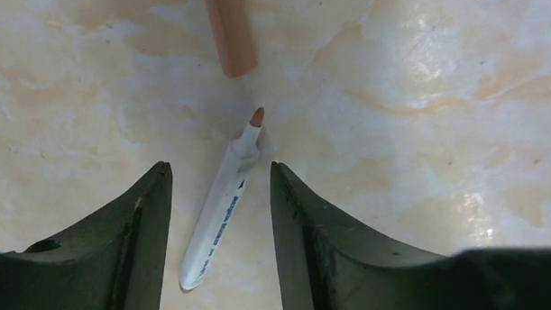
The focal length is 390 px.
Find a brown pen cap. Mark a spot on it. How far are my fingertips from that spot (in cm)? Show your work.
Where the fingertips would meet: at (221, 174), depth ≈ 14.9 cm
Brown pen cap: at (230, 26), depth ≈ 12.7 cm
Ahead = object depth − fingertip depth = 12.7 − 14.9 = -2.2 cm
Right of the fingertips ≈ 0.3 cm
Down from the fingertips ≈ -5.1 cm
Distance = √(ahead² + right² + down²) = √((-2.2)² + 0.3² + (-5.1)²) = 5.6 cm
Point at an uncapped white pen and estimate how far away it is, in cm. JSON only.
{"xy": [220, 214], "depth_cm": 16.8}
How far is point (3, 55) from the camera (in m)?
0.168
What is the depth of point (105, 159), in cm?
18.1
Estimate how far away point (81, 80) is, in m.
0.162
